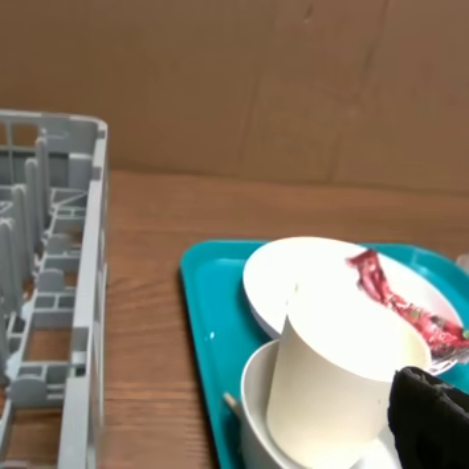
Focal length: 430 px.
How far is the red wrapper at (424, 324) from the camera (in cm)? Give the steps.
True size ≈ 12.7 cm
Edges: (349, 262), (468, 361)
Apparent size = √((468 − 349)² + (361 − 262)²) = 155 px
Depth = focal length × true size ÷ apparent size = 430 × 12.7 ÷ 155 = 35.2 cm
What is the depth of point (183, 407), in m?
0.284
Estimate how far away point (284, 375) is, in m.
0.235
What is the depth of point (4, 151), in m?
0.460
